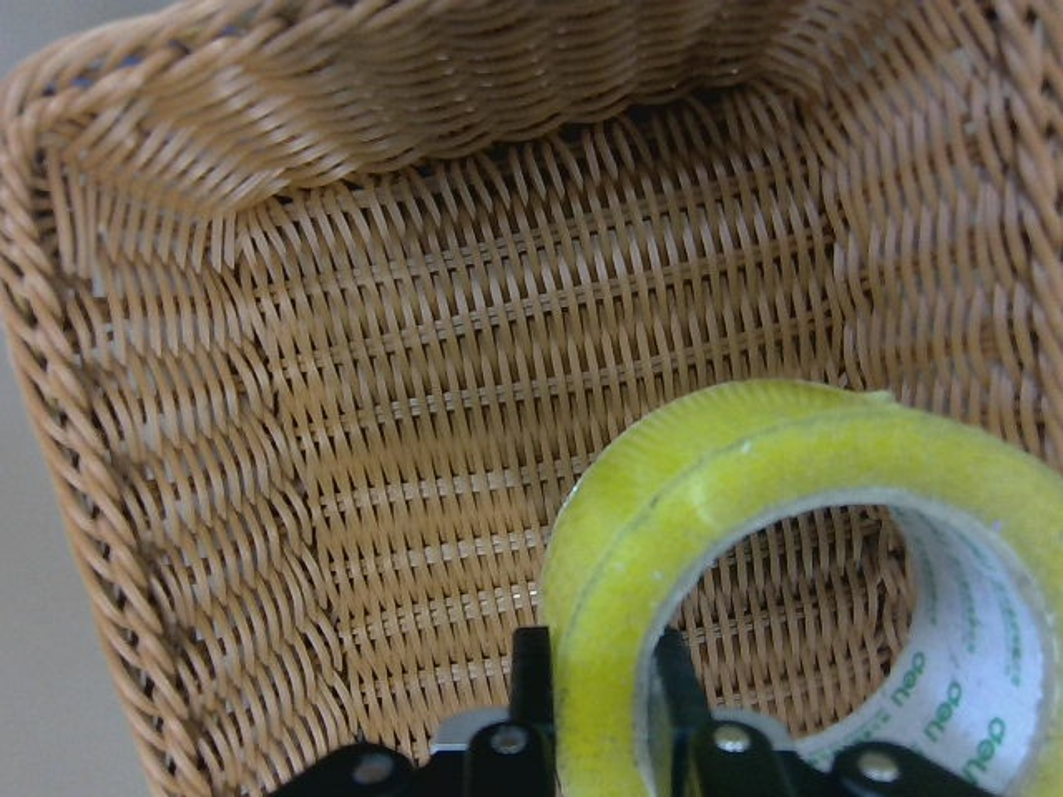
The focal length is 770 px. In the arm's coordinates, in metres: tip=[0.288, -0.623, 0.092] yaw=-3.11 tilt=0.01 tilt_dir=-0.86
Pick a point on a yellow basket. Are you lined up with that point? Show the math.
Yellow basket: at (352, 266)
Spot straight below the gripper: (595, 677)
Gap right in the image ≈ -0.067 m
Gap up in the image ≈ 0.091 m
Image right, in the arm's axes = (cos(yaw), sin(yaw)) = (cos(-3.11), sin(-3.11)) = (-1.000, -0.032)
Image up, in the arm's axes = (-sin(yaw), cos(yaw)) = (0.032, -1.000)
Move = gap right · image right + gap up · image up = -0.067 · (-1.000, -0.032) + 0.091 · (0.032, -1.000) = (0.070, -0.089) m
Goal = tip + move = (0.288, -0.623) + (0.070, -0.089) = (0.358, -0.712) m
Length of the move = √(0.070² + (-0.089)²) = 0.113 m
Lined up (within 0.02 m)? 0.113 ≥ 0.02, so no
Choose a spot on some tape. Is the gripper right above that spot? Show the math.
Tape: at (736, 457)
Spot straight below the gripper: (595, 677)
Gap right in the image ≈ 0.022 m
Gap up in the image ≈ 0.050 m
Image right, in the arm's axes = (cos(yaw), sin(yaw)) = (cos(-3.11), sin(-3.11)) = (-1.000, -0.032)
Image up, in the arm's axes = (-sin(yaw), cos(yaw)) = (0.032, -1.000)
Move = gap right · image right + gap up · image up = 0.022 · (-1.000, -0.032) + 0.050 · (0.032, -1.000) = (-0.020, -0.051) m
Goal = tip + move = (0.288, -0.623) + (-0.020, -0.051) = (0.268, -0.674) m
Length of the move = √((-0.020)² + (-0.051)²) = 0.055 m
Lined up (within 0.02 m)? 0.055 ≥ 0.02, so no
